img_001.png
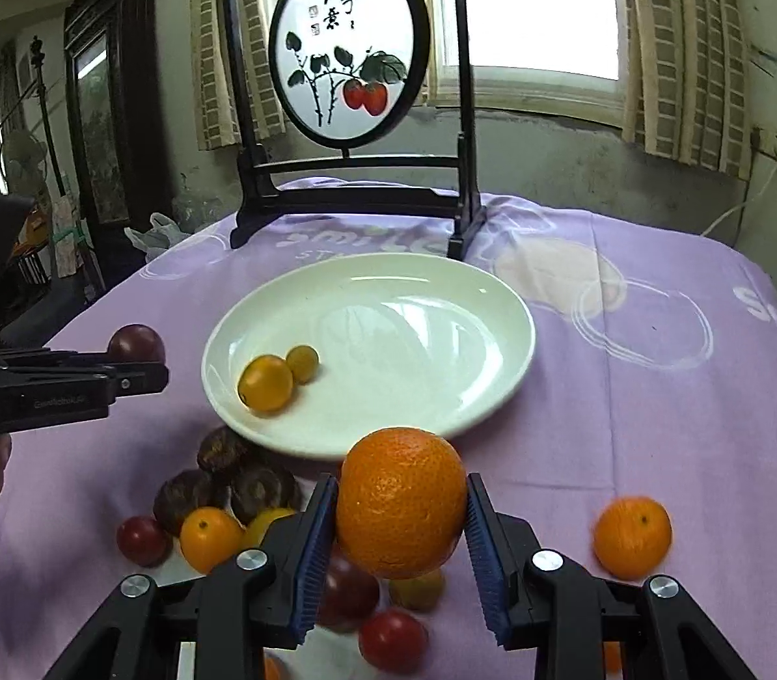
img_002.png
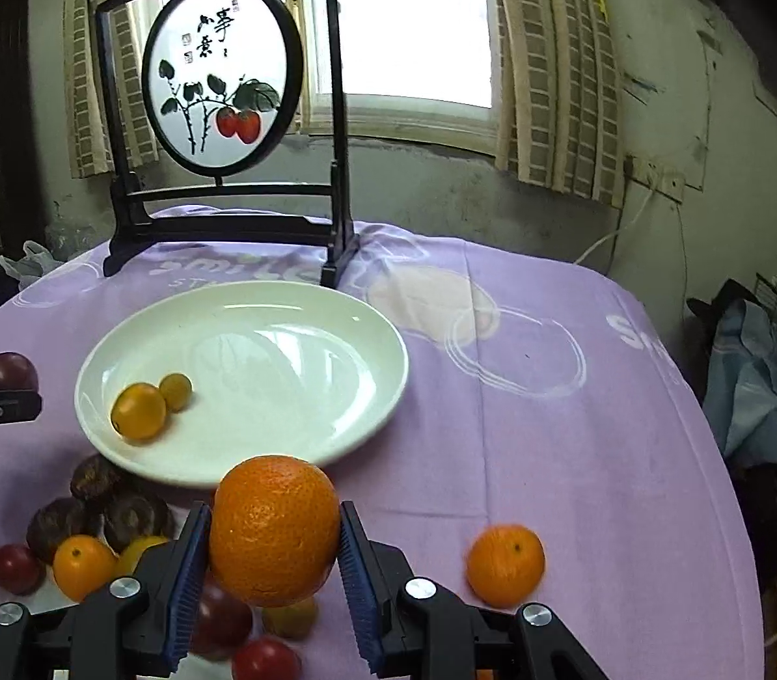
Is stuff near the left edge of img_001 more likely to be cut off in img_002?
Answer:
yes
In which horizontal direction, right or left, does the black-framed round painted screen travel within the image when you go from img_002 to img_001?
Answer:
right
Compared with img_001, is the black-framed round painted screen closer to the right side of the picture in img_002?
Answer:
no
